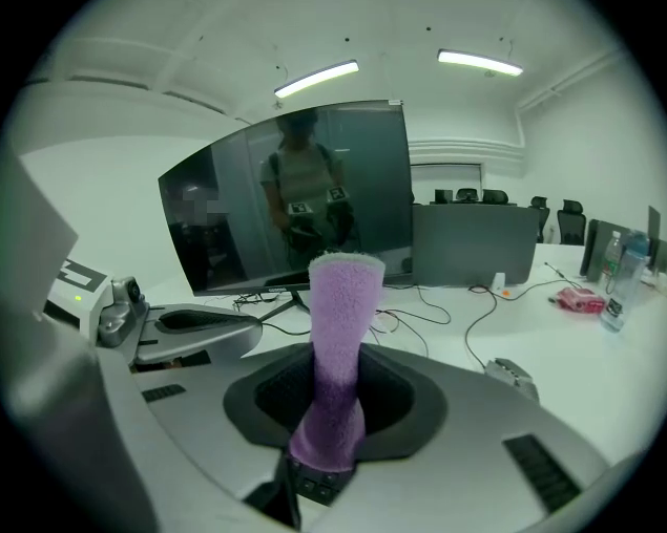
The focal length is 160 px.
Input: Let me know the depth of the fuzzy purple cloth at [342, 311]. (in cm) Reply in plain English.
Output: From where the picture was taken, the fuzzy purple cloth at [342, 311] is about 9.7 centimetres away.
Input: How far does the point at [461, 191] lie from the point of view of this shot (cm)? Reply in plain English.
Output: Seen from the camera, the point at [461, 191] lies at a depth of 185.7 centimetres.
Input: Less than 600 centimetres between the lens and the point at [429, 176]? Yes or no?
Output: yes
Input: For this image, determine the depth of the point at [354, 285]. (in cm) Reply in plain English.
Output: The point at [354, 285] sits 10.2 centimetres from the camera.
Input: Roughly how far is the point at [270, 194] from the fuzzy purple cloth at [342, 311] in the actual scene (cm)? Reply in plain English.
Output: The Euclidean distance from the point at [270, 194] to the fuzzy purple cloth at [342, 311] measures 28.2 centimetres.
